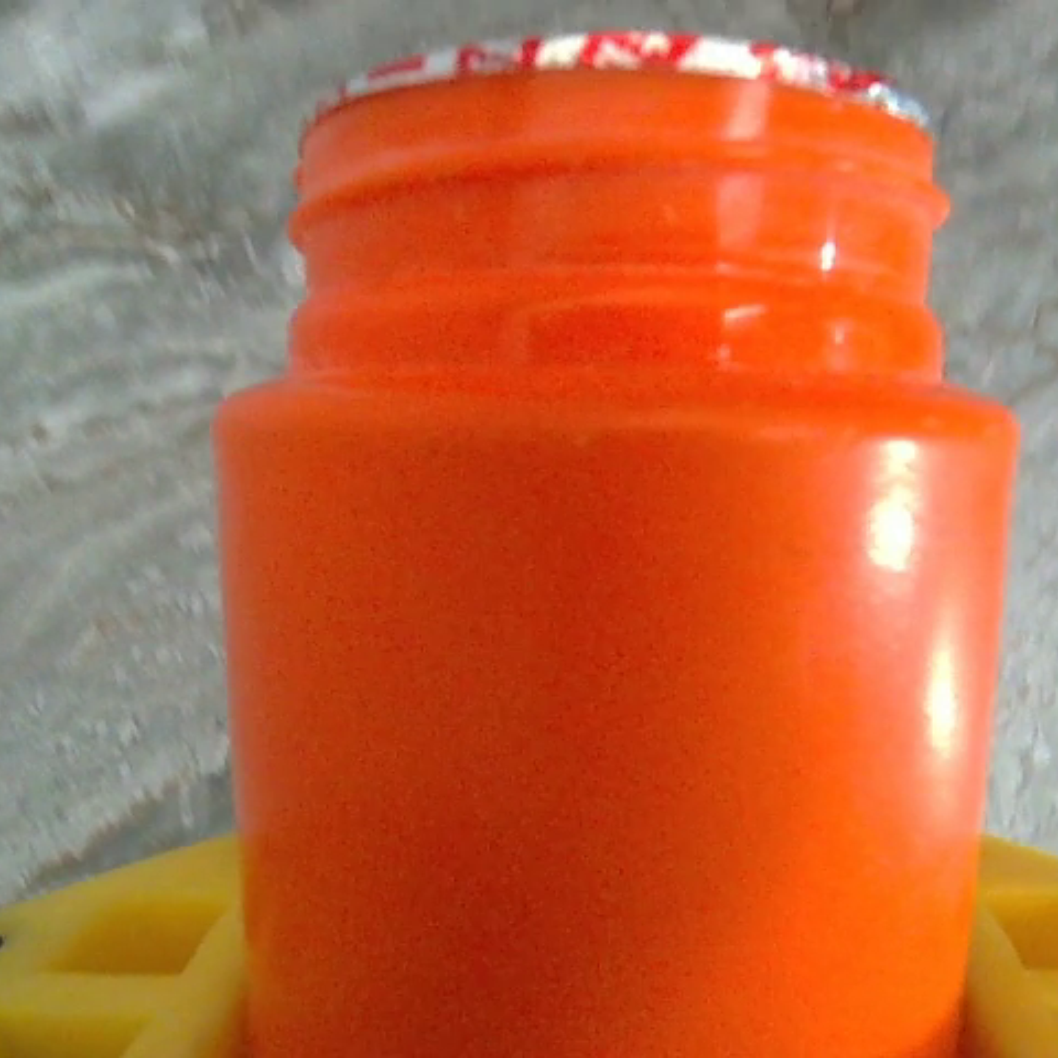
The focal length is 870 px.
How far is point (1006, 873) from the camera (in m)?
0.07
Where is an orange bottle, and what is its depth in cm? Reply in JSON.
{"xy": [616, 501], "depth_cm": 4.8}
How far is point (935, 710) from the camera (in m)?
0.06
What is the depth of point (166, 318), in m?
0.28
